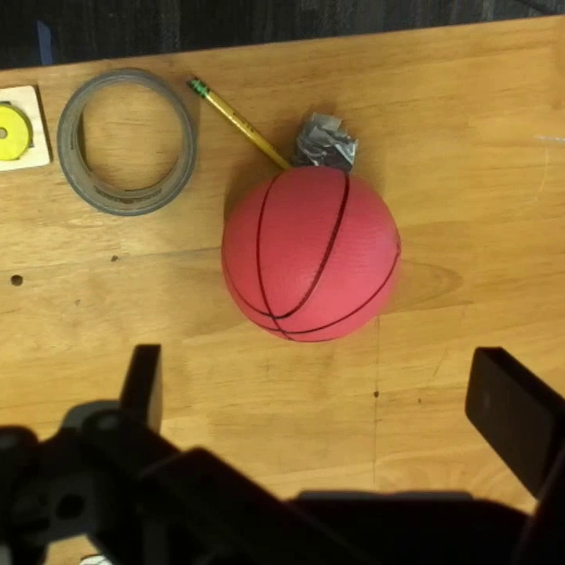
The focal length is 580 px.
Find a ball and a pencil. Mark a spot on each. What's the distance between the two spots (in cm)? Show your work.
Ball: at (312, 242), depth ≈ 33.8 cm
Pencil: at (197, 85), depth ≈ 39.8 cm
Gap across the image ≈ 13.3 cm
Depth gap = 39.8 − 33.8 = 6.0 cm
Straight-line distance = √(gap across the image² + depth gap²) = √(13.3² + 6.0²) = 14.6 cm
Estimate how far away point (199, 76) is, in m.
0.403
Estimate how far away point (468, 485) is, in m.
0.562
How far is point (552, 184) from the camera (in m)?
0.457
